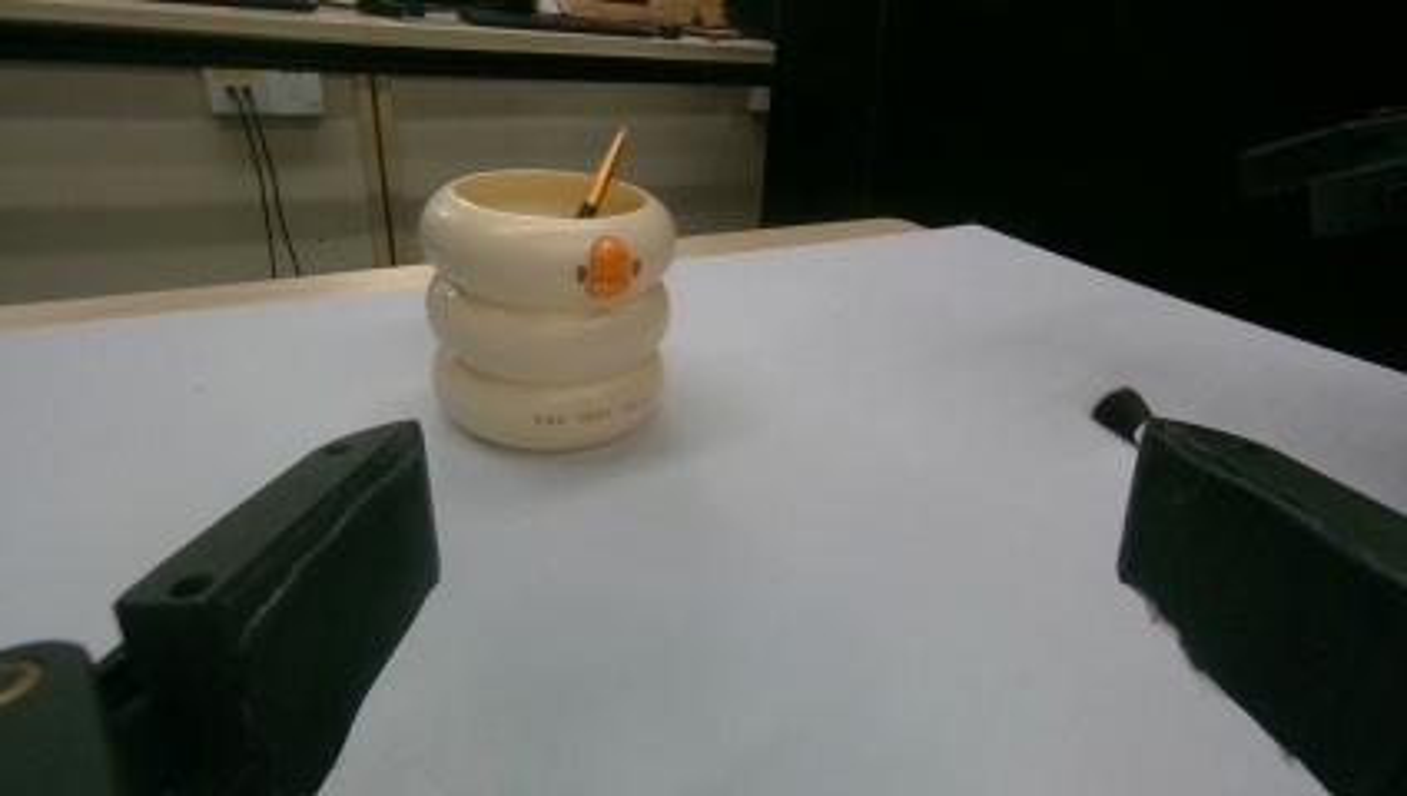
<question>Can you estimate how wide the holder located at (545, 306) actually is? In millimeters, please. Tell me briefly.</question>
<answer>Measured across, the holder located at (545, 306) comes to 94 mm.</answer>
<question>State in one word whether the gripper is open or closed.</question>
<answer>Open</answer>
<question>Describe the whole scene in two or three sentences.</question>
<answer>A cream cup shaped like three stacked rings, with an orange duck-like beak, stands on a table with a white covering and has a thin yellow-orange stick poking out of it. Two dark gripper fingers reach in from the left and right, and a dark brush tip shows beside the right one. Behind the table are a pale wall with a power outlet and cables, a shelf with items on it, and a dark area to the right.</answer>
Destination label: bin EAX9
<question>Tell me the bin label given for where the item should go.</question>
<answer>The item should go to bin EAX9.</answer>
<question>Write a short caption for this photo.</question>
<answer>Ringed cream cup on a white-covered table</answer>
